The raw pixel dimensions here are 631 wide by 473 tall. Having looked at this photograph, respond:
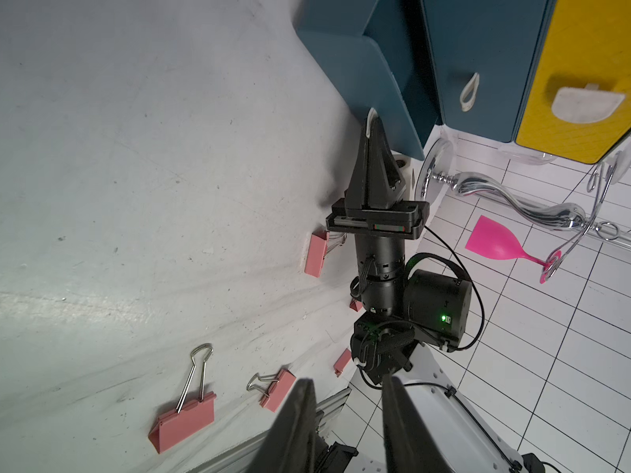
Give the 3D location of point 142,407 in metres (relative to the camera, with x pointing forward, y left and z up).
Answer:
(0.231, 0.140, -0.131)

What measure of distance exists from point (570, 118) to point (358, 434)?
2.911 feet

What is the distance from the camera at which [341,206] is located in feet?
0.904

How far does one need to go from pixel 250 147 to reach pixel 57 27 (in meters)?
0.106

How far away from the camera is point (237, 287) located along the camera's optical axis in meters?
0.259

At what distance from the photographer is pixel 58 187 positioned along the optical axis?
0.453 feet

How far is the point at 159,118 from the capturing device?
0.157 meters

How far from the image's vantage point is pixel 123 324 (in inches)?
7.47

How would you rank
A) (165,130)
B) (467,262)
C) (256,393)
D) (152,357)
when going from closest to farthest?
(165,130)
(152,357)
(256,393)
(467,262)

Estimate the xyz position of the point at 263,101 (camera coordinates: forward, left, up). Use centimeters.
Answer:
(20.0, 3.7, 9.3)

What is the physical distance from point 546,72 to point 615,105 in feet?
0.150

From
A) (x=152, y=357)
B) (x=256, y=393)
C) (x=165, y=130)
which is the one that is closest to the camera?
(x=165, y=130)

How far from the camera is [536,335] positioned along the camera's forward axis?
2.160ft

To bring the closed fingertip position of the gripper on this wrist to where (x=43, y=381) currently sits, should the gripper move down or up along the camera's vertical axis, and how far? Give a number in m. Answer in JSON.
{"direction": "down", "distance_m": 0.027}

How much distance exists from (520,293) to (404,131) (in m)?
0.725

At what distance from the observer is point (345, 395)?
80.6 cm

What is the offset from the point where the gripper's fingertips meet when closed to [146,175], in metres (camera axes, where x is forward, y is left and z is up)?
(0.069, 0.106, 0.084)

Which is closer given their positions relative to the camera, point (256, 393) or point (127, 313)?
point (127, 313)

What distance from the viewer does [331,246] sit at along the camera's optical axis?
0.369m

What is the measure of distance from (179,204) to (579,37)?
254 millimetres

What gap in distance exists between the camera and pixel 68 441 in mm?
195

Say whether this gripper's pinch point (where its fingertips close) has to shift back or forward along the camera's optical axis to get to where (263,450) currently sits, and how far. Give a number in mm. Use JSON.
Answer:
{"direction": "back", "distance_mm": 31}

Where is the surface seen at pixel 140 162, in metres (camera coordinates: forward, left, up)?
(0.158, 0.096, 0.038)

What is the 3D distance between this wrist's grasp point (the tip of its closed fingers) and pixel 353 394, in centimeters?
85.1

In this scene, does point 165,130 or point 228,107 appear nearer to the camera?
point 165,130

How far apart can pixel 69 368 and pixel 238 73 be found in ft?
0.656
